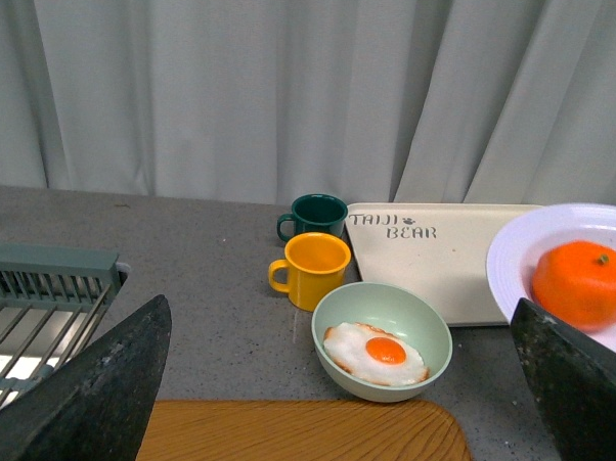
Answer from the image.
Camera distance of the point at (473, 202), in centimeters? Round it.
70
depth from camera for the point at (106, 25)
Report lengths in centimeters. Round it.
55
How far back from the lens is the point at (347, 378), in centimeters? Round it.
36
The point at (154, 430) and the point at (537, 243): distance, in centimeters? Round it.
39
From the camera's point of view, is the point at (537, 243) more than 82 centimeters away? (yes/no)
no
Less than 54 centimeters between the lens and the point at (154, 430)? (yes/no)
yes
